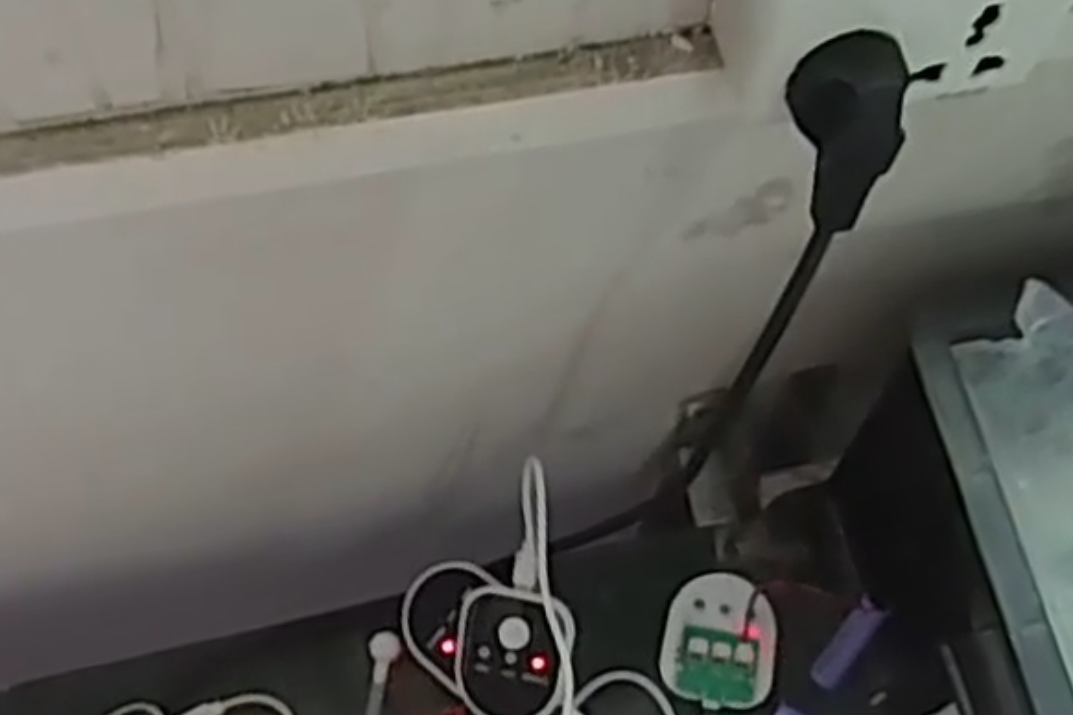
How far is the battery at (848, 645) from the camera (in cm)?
55.2
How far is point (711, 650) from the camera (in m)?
0.56
